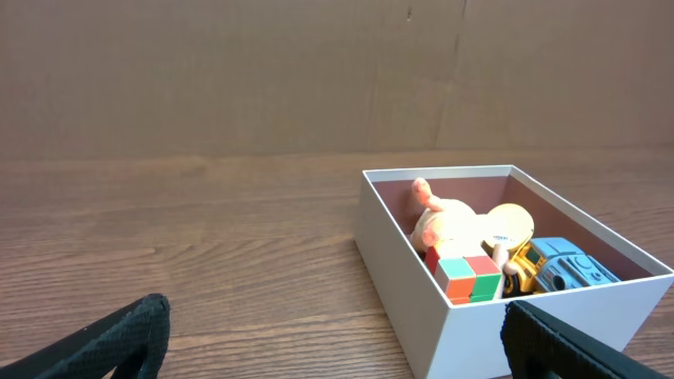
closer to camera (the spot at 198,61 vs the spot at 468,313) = the spot at 468,313
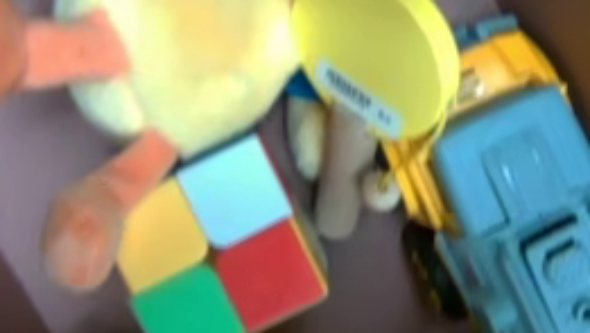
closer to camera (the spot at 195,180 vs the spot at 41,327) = the spot at 195,180
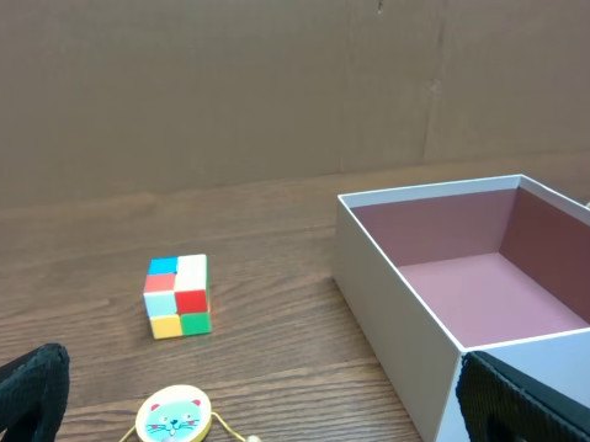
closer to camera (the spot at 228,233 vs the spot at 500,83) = the spot at 228,233
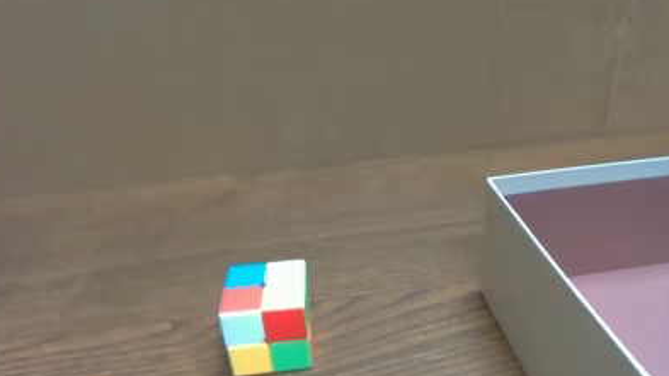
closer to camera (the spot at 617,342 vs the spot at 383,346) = the spot at 617,342
